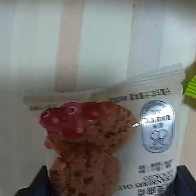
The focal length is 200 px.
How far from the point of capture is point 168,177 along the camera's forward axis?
0.09 meters

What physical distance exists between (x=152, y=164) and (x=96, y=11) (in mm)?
82

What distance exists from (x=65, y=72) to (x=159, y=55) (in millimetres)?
50

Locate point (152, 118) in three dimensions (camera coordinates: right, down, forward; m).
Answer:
(0.024, 0.009, 0.087)

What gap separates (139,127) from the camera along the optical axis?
0.09 meters

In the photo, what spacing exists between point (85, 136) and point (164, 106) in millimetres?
37

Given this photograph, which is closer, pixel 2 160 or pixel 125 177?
pixel 125 177

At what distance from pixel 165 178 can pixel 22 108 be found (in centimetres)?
8.6

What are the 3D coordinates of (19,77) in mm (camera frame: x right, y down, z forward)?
(-43, -12, 107)

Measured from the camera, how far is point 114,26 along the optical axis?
0.10 meters

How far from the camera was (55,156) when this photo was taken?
0.300 feet

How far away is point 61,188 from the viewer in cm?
9.3

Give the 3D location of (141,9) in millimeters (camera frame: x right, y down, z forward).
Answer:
(23, -47, 99)

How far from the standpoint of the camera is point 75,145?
0.294ft

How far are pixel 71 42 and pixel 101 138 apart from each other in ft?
0.17

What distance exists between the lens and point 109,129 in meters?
0.09

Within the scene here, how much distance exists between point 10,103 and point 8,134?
0.063 feet

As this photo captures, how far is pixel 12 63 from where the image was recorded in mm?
106

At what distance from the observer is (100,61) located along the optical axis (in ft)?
0.34

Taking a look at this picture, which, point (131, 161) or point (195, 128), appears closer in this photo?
point (131, 161)
